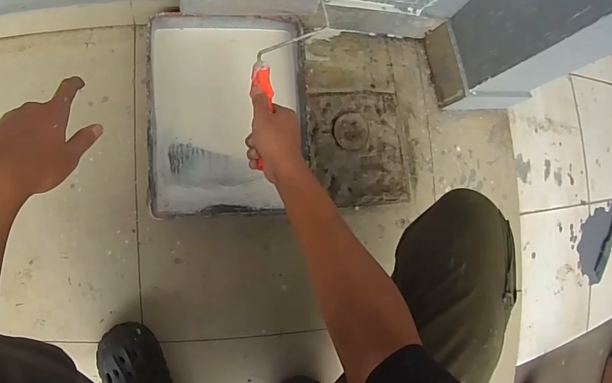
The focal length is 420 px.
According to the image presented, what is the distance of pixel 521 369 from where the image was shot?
1.02m

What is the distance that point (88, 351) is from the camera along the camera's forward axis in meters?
0.63

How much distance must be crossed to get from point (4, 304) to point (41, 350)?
1.205 ft

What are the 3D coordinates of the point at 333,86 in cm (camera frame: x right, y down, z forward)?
(6.0, -20.8, 83.0)

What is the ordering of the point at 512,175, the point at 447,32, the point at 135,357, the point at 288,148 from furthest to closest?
the point at 512,175 > the point at 447,32 > the point at 135,357 > the point at 288,148

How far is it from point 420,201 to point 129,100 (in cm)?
61.1

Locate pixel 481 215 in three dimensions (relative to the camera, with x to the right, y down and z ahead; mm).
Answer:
(262, 34, 587)

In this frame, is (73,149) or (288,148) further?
(288,148)

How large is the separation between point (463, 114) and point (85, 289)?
86.8cm

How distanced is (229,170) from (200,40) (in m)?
0.25

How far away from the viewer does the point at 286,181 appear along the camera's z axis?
1.660 feet

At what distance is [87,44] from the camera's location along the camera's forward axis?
68.6cm

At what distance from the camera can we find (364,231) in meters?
0.82

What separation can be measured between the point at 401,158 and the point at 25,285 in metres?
0.77

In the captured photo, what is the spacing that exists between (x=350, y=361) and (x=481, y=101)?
0.73 meters

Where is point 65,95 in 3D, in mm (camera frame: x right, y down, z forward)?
(-226, -94, 350)

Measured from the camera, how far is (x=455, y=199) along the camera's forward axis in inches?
24.24

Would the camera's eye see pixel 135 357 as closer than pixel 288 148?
No

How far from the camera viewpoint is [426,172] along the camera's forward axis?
0.87 metres

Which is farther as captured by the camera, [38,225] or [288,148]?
[38,225]

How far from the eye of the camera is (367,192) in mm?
831

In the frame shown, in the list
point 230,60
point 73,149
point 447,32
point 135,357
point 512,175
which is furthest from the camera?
point 512,175

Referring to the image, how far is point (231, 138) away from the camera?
72.4 centimetres
